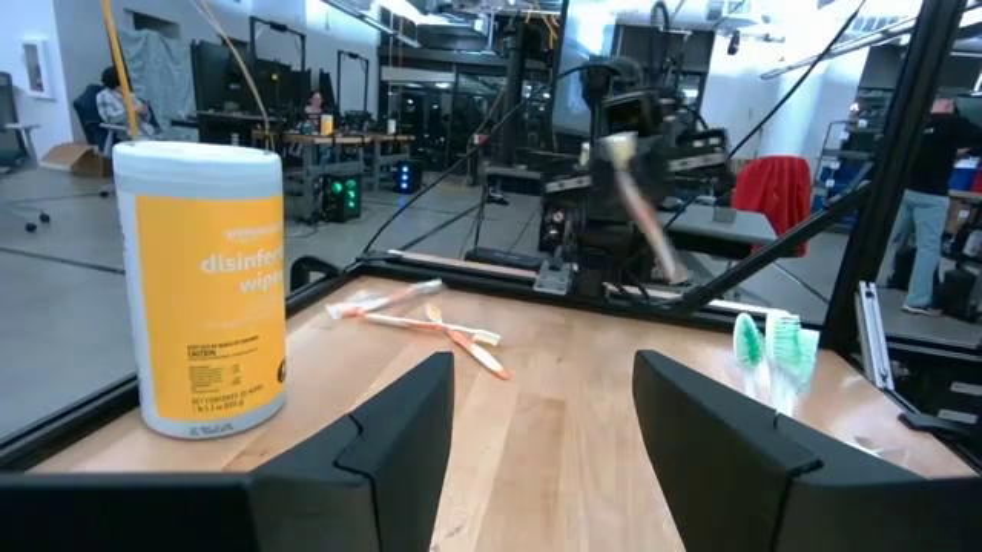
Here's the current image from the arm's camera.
Operator: To get my fingers lined up with the white lid at 151,161, which way and how far do I move sideways? No need to be exact. Tell me briefly.
Robot: 23 centimetres left.
Operator: What is the remaining forward travel for the fingers to reach the white lid at 151,161? No need to be exact. Tell me briefly.
Robot: 22 centimetres or so.
Operator: How big a vertical shift, in the gripper frame, aims the gripper at the white lid at 151,161? No need to be exact. Answer in a sentence.
Robot: The white lid at 151,161 is 2 centimetres up.
